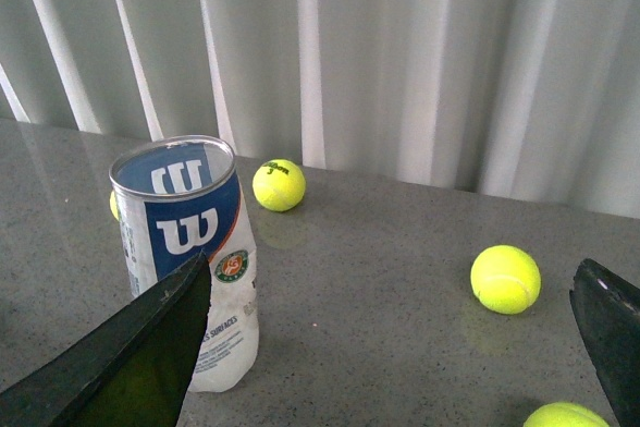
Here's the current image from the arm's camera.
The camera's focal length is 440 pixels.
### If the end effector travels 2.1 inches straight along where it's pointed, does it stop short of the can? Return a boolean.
True

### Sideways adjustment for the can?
4.1 inches to the left, approximately.

